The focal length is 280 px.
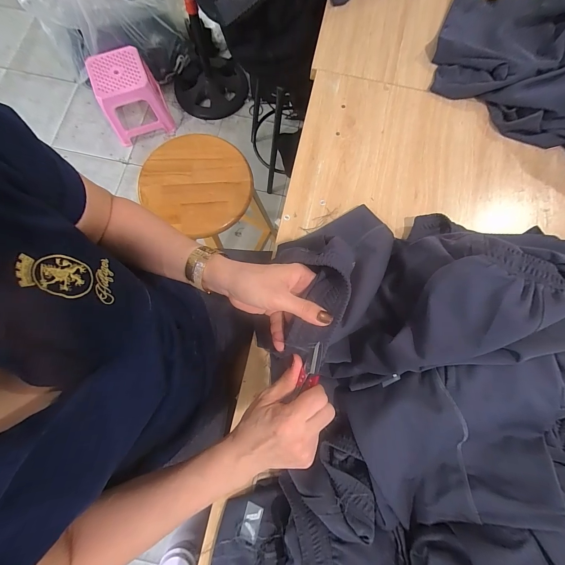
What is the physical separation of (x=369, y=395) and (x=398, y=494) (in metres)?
0.122

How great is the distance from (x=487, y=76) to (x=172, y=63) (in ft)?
4.522

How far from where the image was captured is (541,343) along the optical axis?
317mm

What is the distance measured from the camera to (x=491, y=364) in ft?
1.098

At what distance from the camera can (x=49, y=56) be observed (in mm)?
1390

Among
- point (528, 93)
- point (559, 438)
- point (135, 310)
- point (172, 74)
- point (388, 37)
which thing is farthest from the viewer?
point (172, 74)

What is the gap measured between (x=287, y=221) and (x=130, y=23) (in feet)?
4.299

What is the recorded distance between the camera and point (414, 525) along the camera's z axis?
358 millimetres

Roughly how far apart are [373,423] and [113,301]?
336mm

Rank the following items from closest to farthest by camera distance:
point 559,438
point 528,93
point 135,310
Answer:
point 135,310 → point 559,438 → point 528,93

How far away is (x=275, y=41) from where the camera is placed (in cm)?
68.6

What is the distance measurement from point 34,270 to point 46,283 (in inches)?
0.42

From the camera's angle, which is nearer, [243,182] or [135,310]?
[135,310]

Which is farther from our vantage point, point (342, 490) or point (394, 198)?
point (394, 198)

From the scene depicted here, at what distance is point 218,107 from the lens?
143.1 centimetres

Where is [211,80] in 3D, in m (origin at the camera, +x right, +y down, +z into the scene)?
(-0.363, -1.031, 1.439)

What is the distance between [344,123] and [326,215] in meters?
0.201

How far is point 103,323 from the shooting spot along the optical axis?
21.8cm

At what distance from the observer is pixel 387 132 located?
0.575 meters

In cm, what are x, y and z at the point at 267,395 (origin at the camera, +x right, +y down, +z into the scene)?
(-1.6, 11.8, 29.6)

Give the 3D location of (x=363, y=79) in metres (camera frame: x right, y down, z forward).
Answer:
(0.170, -0.427, 0.594)

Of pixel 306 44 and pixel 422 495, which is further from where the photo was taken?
pixel 306 44

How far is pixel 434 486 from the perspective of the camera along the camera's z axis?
36.3 centimetres
